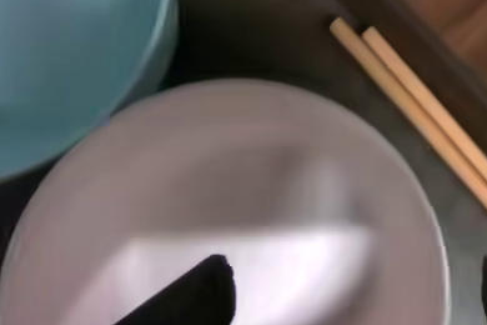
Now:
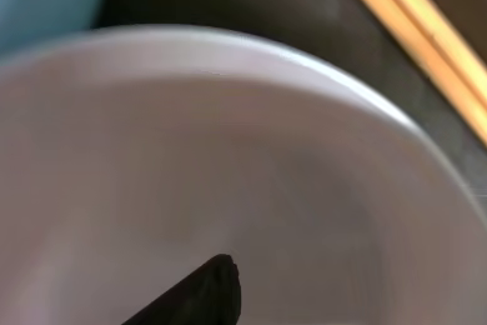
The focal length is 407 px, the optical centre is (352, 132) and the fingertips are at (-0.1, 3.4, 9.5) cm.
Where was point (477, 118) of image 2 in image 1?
[434, 137]
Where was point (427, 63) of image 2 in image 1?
[396, 99]
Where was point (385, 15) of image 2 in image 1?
[367, 65]
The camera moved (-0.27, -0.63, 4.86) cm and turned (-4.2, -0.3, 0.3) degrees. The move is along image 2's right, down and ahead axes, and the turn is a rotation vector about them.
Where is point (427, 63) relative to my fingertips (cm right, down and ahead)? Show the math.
Same point in image 1: (396, 99)
Lens distortion: small
With the camera's turn undone = (396, 99) rotated by (4.2, 0.3, -0.3) degrees = (398, 68)
Parallax in x = 398 - 427 = -29 px
Pixels from centre = 398 - 352 = 46 px
Depth = (focal length * move right - pixels from centre * move ahead) / parallax = (407 * (-0.27) - 46 * 4.86) / (-29) = (-109.89 - 223.56) / (-29) = -333.45 / (-29) = 11.5 cm
Right of the camera = (x - centre x) * depth / focal length = (427 - 352) * 11.5 / 407 = 2.1 cm
Down from the camera = (y - centre y) * depth / focal length = (63 - 132) * 11.5 / 407 = -1.9 cm
From the fingertips = (right, down, depth) - fingertips = (2.1, -1.9, 11.5) - (-0.1, 3.4, 9.5) = (2.2, -5.3, 2.0) cm
Is that point where the fingertips would close? no
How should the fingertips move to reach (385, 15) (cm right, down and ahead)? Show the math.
Same point in image 1: (367, 65)
Lens distortion: small
With the camera's turn undone = (367, 65) rotated by (4.2, 0.3, -0.3) degrees = (369, 34)
Parallax in y = 34 - 15 = 19 px
Pixels from centre = 34 - 132 = -98 px
Depth = (focal length * move down - pixels from centre * move ahead) / parallax = (407 * (-0.63) - (-98) * 4.86) / 19 = (-256.41 - (-476.28)) / 19 = 219.87 / 19 = 11.6 cm
Right of the camera = (x - centre x) * depth / focal length = (385 - 352) * 11.6 / 407 = 0.9 cm
Down from the camera = (y - centre y) * depth / focal length = (15 - 132) * 11.6 / 407 = -3.3 cm
From the fingertips = (right, down, depth) - fingertips = (0.9, -3.3, 11.6) - (-0.1, 3.4, 9.5) = (1.0, -6.7, 2.1) cm
Is that point where the fingertips would close? no
